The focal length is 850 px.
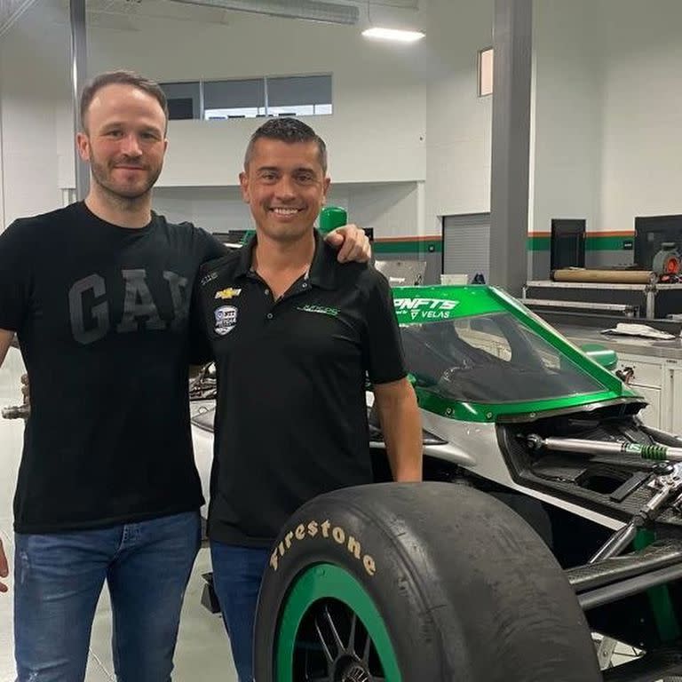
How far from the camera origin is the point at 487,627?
1.20m

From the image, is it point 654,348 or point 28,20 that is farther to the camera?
point 28,20

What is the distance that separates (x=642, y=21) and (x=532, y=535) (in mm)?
13018

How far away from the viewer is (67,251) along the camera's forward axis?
6.20 feet

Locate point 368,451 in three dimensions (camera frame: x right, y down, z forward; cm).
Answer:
(7, 26, 200)

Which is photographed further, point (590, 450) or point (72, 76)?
point (72, 76)

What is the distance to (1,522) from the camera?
5020 mm

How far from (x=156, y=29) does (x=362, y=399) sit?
17.1 m

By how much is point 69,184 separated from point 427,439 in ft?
53.8

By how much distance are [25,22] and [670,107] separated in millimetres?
12635

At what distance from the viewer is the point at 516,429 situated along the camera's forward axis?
8.96 feet

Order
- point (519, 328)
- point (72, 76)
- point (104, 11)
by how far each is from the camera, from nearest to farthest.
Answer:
point (519, 328) < point (72, 76) < point (104, 11)

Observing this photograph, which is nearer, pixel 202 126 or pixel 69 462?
pixel 69 462

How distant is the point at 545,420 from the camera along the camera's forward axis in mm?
2787

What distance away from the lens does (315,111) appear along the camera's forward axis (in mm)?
17109

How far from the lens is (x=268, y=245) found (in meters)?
1.96

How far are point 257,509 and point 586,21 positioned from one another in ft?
43.7

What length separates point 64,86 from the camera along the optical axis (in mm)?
17734

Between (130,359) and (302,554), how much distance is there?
0.66 meters

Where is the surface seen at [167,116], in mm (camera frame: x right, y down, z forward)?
(-427, -552, 2094)

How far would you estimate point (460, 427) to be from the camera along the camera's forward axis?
2.73 m

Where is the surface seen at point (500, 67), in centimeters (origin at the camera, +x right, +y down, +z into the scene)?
(154, -263, 820)

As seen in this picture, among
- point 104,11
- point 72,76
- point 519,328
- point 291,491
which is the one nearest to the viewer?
point 291,491
